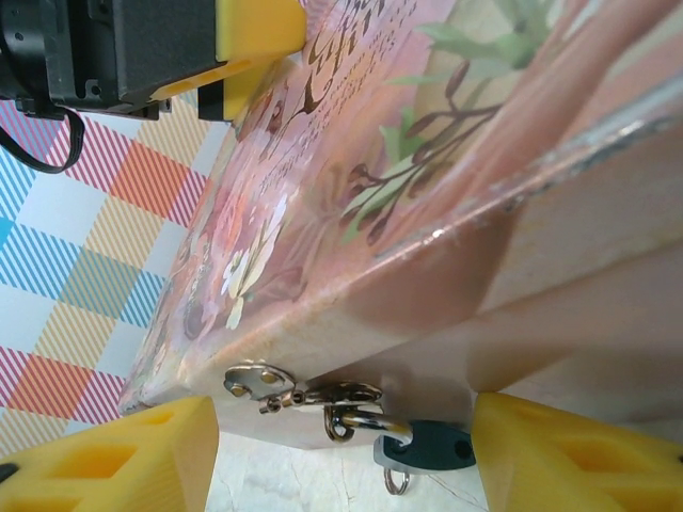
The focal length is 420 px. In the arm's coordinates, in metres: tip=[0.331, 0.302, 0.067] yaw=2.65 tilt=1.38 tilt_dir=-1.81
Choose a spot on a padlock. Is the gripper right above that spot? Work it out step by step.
Padlock: at (427, 446)
Where the gripper would land: (343, 415)
Error right in the image ≈ -0.005 m, ignoring height (the point only appears right of the landing spot because of the viewpoint)
Error up in the image ≈ 0.002 m
Image right, in the arm's axes = (cos(yaw), sin(yaw)) = (cos(2.65), sin(2.65)) = (-0.882, 0.472)
Image up, in the arm's axes = (-sin(yaw), cos(yaw)) = (-0.472, -0.882)
Move = error right × image right + error up × image up = -0.005 × (-0.882, 0.472) + 0.002 × (-0.472, -0.882) = (0.003, -0.004) m
Target = tip + move = (0.331, 0.302) + (0.003, -0.004) = (0.334, 0.298) m
Distance to move = √(0.003² + (-0.004)²) = 0.005 m
Lined up (within 0.02 m)? 0.005 < 0.02, so yes
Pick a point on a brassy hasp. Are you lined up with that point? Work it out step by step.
Brassy hasp: at (304, 393)
Where the gripper would land: (343, 415)
Error right in the image ≈ -0.004 m
Error up in the image ≈ 0.005 m
Image right, in the arm's axes = (cos(yaw), sin(yaw)) = (cos(2.65), sin(2.65)) = (-0.882, 0.472)
Image up, in the arm's axes = (-sin(yaw), cos(yaw)) = (-0.472, -0.882)
Move = error right × image right + error up × image up = -0.004 × (-0.882, 0.472) + 0.005 × (-0.472, -0.882) = (0.001, -0.006) m
Target = tip + move = (0.331, 0.302) + (0.001, -0.006) = (0.332, 0.296) m
Distance to move = √(0.001² + (-0.006)²) = 0.006 m
Lined up (within 0.02 m)? 0.006 < 0.02, so yes
